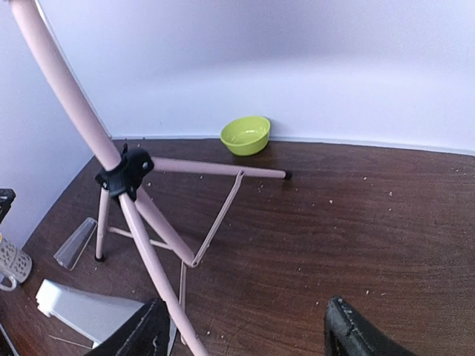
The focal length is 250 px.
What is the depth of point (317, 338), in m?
0.27
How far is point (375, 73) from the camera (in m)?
0.41
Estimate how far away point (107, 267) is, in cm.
43.1
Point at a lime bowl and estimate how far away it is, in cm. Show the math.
Pixel: (245, 135)
Endpoints: (220, 135), (269, 135)
Size in pixels = 269 - 220 = 49 px
True size: about 11.2 cm
Depth = focal length * true size / size in pixels = 250 * 11.2 / 49 = 57.1 cm
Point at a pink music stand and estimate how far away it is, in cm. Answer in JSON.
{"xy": [152, 218], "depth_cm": 26.3}
